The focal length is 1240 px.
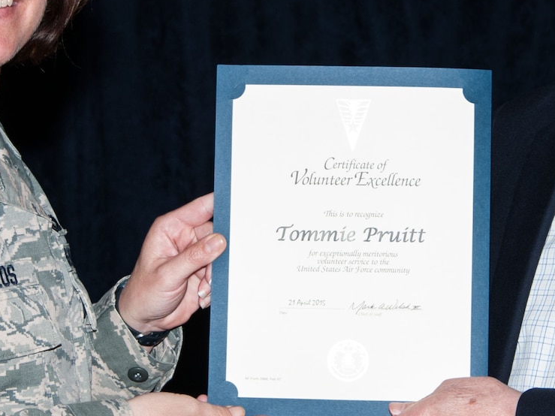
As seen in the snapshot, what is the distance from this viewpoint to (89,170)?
514 cm

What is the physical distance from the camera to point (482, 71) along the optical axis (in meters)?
2.00

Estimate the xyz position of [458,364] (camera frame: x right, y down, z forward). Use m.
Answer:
(0.30, 0.26, 2.04)

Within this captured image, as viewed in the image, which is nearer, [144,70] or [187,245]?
[187,245]

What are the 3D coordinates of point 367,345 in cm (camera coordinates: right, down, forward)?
(15, 23, 206)

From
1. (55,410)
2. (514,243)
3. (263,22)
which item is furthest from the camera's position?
(263,22)

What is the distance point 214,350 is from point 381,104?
0.49 meters

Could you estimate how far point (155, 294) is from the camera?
231cm

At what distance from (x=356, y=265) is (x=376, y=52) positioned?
3026mm

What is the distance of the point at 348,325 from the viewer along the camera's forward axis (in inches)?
81.6

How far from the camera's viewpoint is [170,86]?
5072 mm

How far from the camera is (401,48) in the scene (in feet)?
16.4

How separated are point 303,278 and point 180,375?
270 centimetres

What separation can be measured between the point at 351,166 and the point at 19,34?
1.93 feet

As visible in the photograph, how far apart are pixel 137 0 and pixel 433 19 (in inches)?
47.3

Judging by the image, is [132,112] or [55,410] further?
[132,112]

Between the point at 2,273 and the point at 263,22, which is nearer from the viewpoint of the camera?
the point at 2,273

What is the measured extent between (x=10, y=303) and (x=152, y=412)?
30 cm

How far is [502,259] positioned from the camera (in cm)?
219

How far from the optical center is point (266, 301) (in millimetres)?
2084

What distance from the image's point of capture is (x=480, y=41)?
196 inches

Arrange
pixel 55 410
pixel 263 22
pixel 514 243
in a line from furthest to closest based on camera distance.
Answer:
pixel 263 22
pixel 514 243
pixel 55 410

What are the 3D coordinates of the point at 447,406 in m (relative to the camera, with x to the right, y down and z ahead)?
(0.27, 0.31, 1.96)
